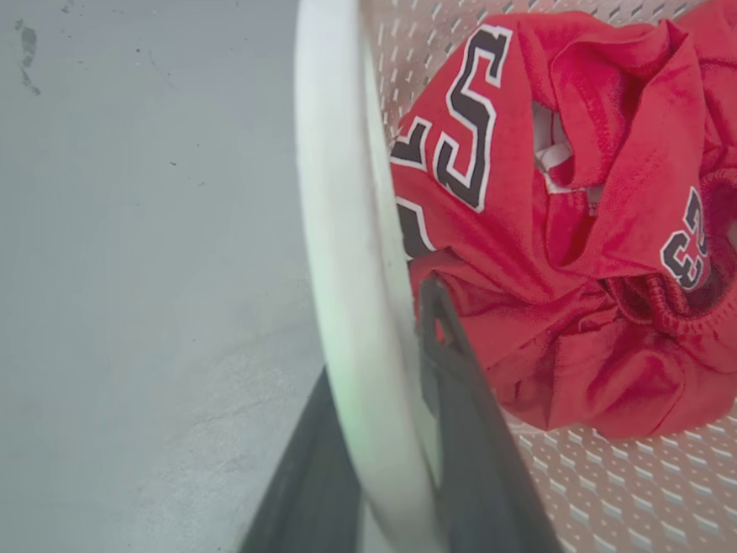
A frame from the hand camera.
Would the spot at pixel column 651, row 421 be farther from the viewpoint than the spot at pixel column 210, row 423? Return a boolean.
false
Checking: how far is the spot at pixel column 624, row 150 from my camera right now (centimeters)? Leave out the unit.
15.1
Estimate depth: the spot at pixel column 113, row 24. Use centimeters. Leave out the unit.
23.3
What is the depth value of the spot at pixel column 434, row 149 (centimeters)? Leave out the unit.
16.0
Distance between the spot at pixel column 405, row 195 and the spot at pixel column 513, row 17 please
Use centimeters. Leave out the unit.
7.9
